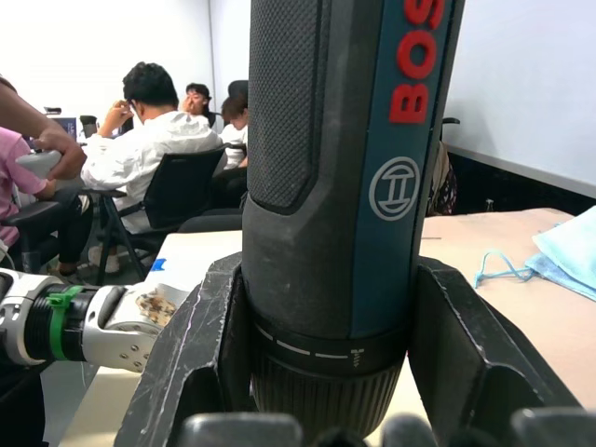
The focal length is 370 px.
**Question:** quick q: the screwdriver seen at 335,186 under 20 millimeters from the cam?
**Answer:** no

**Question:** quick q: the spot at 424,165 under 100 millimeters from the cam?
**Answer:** yes

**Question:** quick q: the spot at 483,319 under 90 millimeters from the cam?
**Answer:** yes

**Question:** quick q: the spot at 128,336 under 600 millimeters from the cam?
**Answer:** yes

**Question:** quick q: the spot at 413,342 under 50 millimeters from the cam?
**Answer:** no

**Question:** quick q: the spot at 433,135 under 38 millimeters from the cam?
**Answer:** no

